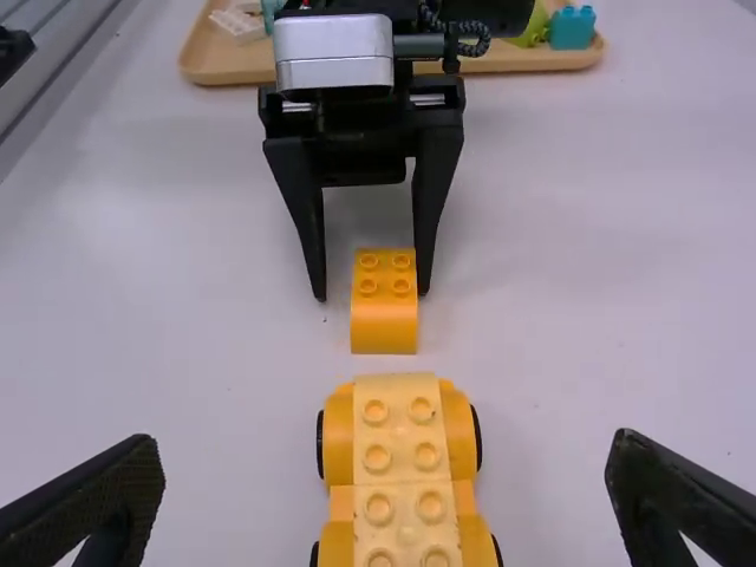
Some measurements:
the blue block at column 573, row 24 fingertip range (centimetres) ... 44.4
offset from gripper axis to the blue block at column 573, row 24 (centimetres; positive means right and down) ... 16.9, -10.6
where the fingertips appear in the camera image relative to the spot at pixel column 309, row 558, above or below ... above
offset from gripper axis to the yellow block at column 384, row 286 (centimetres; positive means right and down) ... 0.1, 2.3
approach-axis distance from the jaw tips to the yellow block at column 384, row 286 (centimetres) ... 13.0
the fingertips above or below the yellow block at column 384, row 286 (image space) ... below
